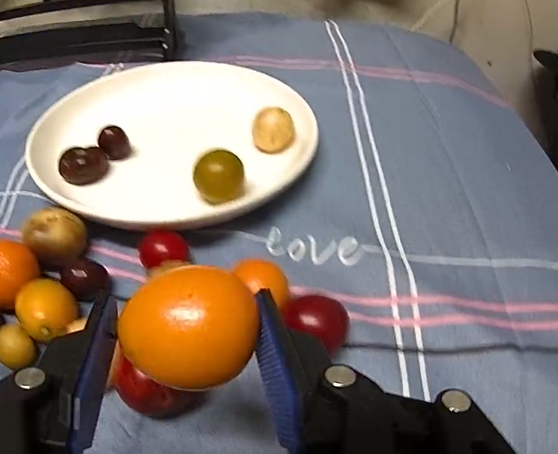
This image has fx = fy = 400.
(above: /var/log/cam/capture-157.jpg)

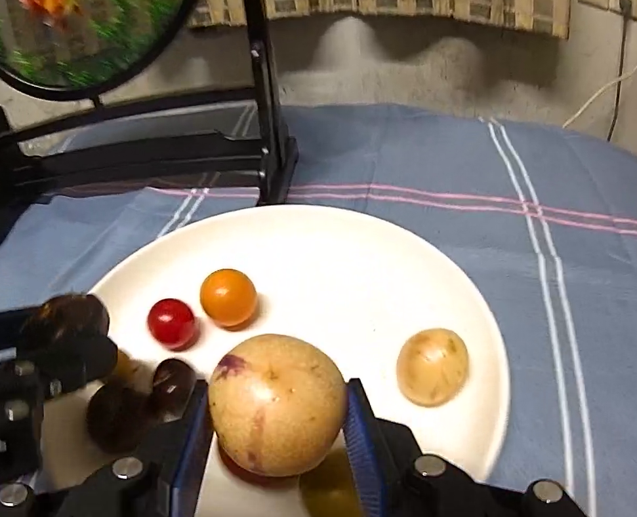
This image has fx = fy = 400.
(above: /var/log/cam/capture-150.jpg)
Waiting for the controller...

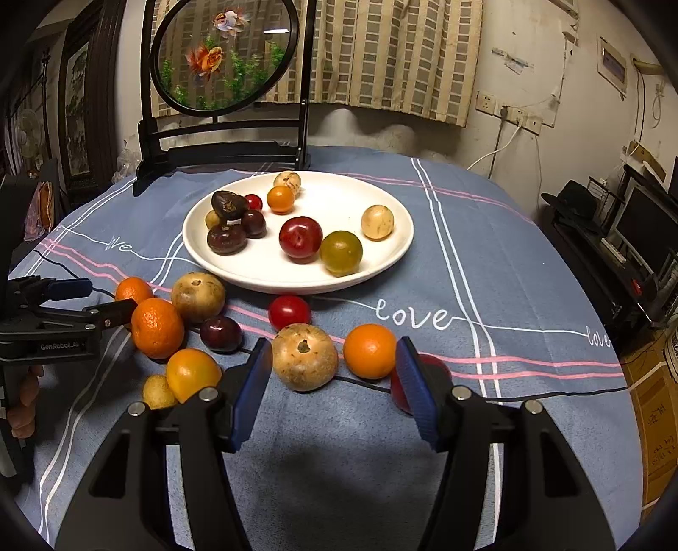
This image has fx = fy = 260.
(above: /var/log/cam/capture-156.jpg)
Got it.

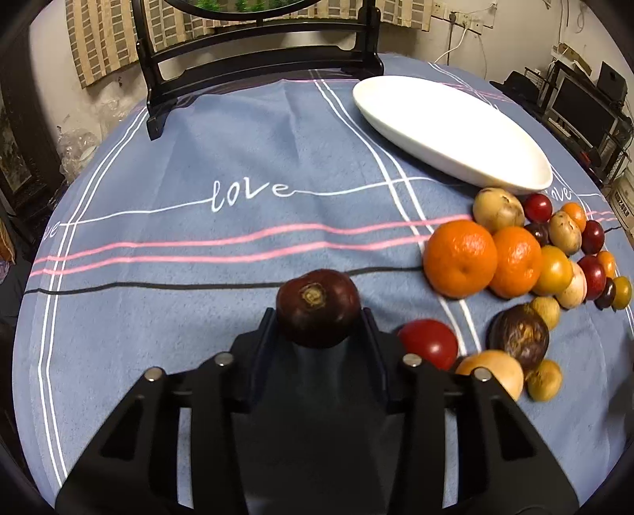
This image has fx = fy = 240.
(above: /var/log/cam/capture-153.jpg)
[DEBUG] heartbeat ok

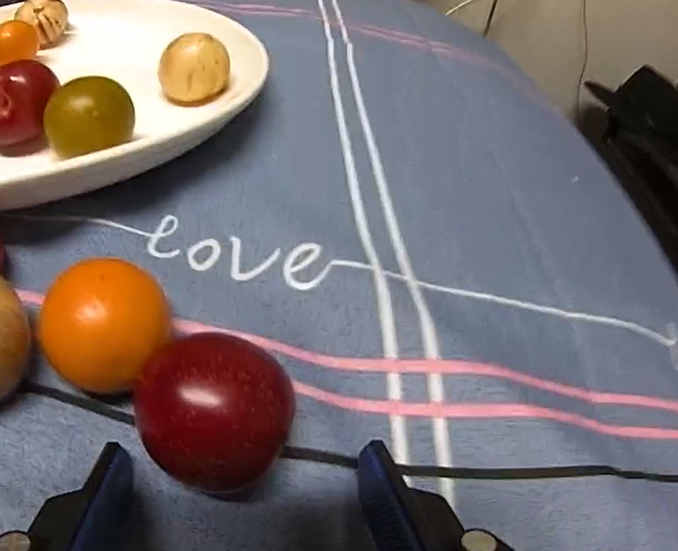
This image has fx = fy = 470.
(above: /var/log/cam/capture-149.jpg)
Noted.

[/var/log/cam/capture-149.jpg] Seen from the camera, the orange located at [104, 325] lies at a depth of 4.1 inches.
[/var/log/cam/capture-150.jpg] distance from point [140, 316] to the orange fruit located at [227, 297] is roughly 2.8 inches
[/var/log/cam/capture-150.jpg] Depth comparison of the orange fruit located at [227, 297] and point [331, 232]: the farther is point [331, 232].
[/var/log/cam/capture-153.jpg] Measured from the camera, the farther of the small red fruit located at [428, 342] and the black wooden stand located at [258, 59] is the black wooden stand.
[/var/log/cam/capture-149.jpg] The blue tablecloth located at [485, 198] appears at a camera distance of 9.1 inches.
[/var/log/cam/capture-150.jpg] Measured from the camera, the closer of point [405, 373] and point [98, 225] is point [405, 373].
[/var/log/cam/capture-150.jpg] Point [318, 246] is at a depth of 11.1 inches.
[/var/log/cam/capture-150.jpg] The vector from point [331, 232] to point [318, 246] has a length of 0.5 inches.
